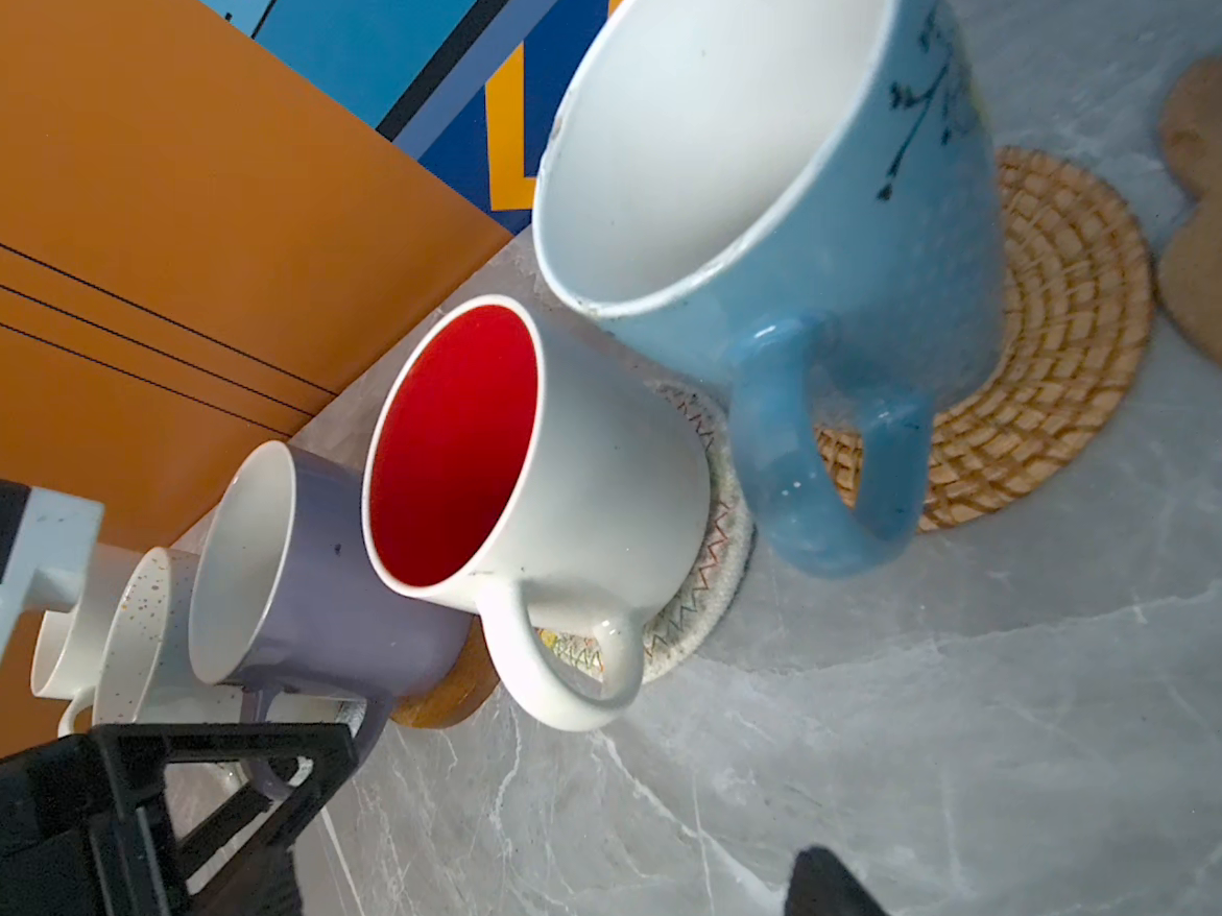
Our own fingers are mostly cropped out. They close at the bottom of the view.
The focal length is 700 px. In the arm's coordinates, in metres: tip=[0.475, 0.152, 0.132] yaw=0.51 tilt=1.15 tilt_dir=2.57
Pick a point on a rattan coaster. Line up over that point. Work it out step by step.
Rattan coaster: pixel (1010, 436)
Where the gripper would land: (897, 873)
Gap right in the picture ≈ 0.050 m
Gap up in the picture ≈ 0.090 m
Picture right, in the arm's axes = (cos(yaw), sin(yaw)) = (cos(0.51), sin(0.51)) = (0.873, 0.488)
Picture up, in the arm's axes = (-sin(yaw), cos(yaw)) = (-0.488, 0.873)
Move = gap right · picture right + gap up · picture up = 0.050 · (0.873, 0.488) + 0.090 · (-0.488, 0.873) = (0.000, 0.103) m
Goal = tip + move = (0.475, 0.152) + (0.000, 0.103) = (0.475, 0.255) m
Distance to move = √(0.000² + 0.103²) = 0.103 m
Lined up to begin with (within 0.02 m)? 0.103 ≥ 0.02, so no
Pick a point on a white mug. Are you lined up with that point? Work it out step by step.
White mug: pixel (537, 471)
Where the gripper would land: (897, 873)
Gap right in the picture ≈ -0.035 m
Gap up in the picture ≈ 0.084 m
Picture right, in the arm's axes = (cos(yaw), sin(yaw)) = (cos(0.51), sin(0.51)) = (0.873, 0.488)
Picture up, in the arm's axes = (-sin(yaw), cos(yaw)) = (-0.488, 0.873)
Move = gap right · picture right + gap up · picture up = -0.035 · (0.873, 0.488) + 0.084 · (-0.488, 0.873) = (-0.072, 0.056) m
Goal = tip + move = (0.475, 0.152) + (-0.072, 0.056) = (0.403, 0.208) m
Distance to move = √((-0.072)² + 0.056²) = 0.091 m
Lined up (within 0.02 m)? 0.091 ≥ 0.02, so no
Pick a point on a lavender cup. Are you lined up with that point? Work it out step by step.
Lavender cup: pixel (294, 619)
Where the gripper would land: (897, 873)
Gap right in the picture ≈ -0.148 m
Gap up in the picture ≈ 0.071 m
Picture right, in the arm's axes = (cos(yaw), sin(yaw)) = (cos(0.51), sin(0.51)) = (0.873, 0.488)
Picture up, in the arm's axes = (-sin(yaw), cos(yaw)) = (-0.488, 0.873)
Move = gap right · picture right + gap up · picture up = -0.148 · (0.873, 0.488) + 0.071 · (-0.488, 0.873) = (-0.164, -0.010) m
Goal = tip + move = (0.475, 0.152) + (-0.164, -0.010) = (0.311, 0.142) m
Distance to move = √((-0.164)² + (-0.010)²) = 0.164 m
Lined up (within 0.02 m)? 0.164 ≥ 0.02, so no
